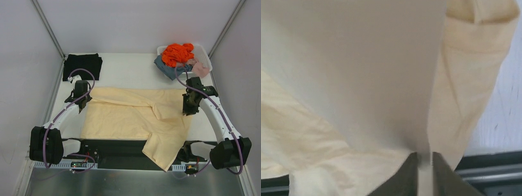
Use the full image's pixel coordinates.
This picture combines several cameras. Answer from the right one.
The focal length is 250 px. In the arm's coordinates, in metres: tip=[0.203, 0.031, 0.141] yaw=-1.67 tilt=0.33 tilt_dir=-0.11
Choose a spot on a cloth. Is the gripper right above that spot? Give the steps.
Cloth: pixel (362, 67)
Spot straight below the gripper: (425, 81)
Gap right in the picture ≈ -0.060 m
Gap up in the picture ≈ 0.017 m
Picture right, in the arm's axes = (cos(yaw), sin(yaw)) = (cos(-1.67), sin(-1.67)) = (-0.099, -0.995)
Picture up, in the arm's axes = (-sin(yaw), cos(yaw)) = (0.995, -0.099)
Move = gap right * picture right + gap up * picture up = -0.060 * (-0.099, -0.995) + 0.017 * (0.995, -0.099) = (0.023, 0.058) m
New position = tip + move = (0.203, 0.031) + (0.023, 0.058) = (0.226, 0.089) m
Length of the move = sqrt(0.023^2 + 0.058^2) = 0.062 m
Lined up (within 0.02 m)? 0.062 >= 0.02, so no
